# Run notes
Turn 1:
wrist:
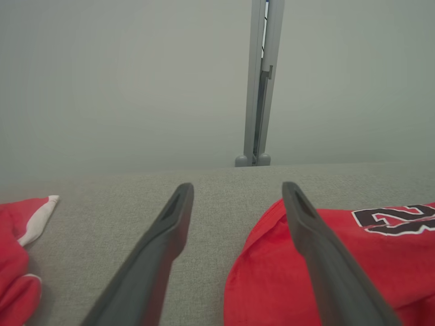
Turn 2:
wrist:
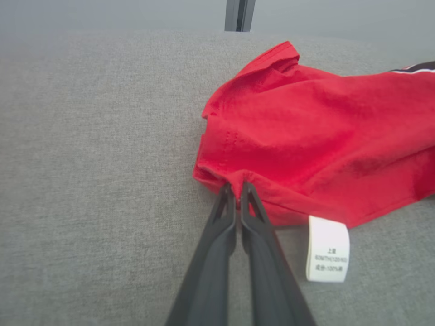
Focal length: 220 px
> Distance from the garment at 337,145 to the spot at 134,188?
13.8 cm
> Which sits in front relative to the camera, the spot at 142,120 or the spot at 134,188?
The spot at 134,188
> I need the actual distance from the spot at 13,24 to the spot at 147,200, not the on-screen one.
65.3 cm
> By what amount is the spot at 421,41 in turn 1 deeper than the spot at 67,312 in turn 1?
33.6 cm
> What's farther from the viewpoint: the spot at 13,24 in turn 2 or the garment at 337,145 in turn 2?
The spot at 13,24 in turn 2
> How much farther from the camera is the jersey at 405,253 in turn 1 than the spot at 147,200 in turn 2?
2.3 cm
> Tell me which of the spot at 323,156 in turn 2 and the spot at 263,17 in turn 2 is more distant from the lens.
The spot at 263,17 in turn 2
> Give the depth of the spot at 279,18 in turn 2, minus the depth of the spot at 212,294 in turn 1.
37.2 cm
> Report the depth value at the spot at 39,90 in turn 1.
58.6 cm
